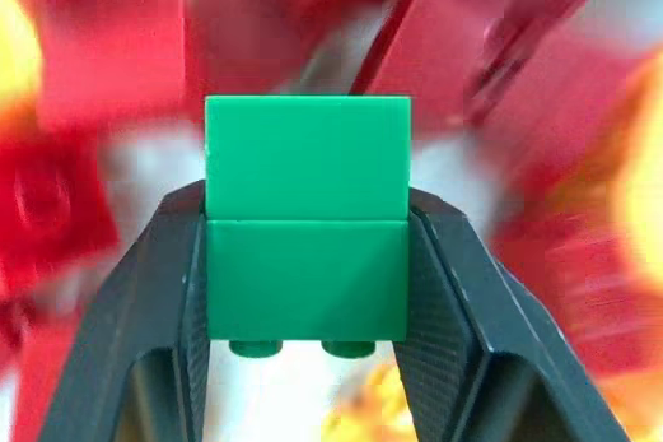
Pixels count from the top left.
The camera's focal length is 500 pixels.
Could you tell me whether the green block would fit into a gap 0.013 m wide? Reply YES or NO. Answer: NO
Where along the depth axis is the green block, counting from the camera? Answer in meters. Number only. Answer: 0.078
